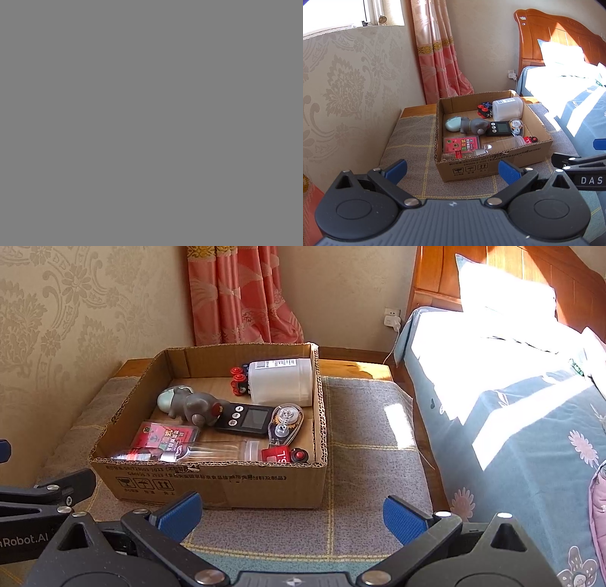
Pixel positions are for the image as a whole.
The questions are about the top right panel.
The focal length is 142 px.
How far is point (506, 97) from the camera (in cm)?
45.3
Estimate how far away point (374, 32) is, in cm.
32.8
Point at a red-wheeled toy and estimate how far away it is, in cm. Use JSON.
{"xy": [484, 110], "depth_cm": 41.7}
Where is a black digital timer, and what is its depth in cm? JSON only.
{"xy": [499, 128], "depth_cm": 36.7}
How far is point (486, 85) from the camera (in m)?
1.529
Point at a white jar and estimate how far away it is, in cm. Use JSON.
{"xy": [507, 110], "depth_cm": 37.5}
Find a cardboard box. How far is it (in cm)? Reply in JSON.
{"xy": [533, 156], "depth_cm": 26.8}
